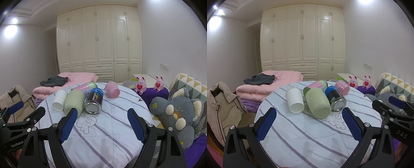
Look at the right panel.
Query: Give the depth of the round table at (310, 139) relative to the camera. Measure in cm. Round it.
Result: about 17 cm
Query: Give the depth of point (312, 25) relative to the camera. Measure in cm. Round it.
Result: about 163 cm
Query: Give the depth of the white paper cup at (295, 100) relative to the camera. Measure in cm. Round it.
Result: about 27 cm
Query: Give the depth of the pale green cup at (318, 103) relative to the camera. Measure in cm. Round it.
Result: about 24 cm
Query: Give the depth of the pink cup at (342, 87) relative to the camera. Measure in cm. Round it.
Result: about 38 cm
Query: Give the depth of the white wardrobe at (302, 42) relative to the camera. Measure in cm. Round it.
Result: about 181 cm
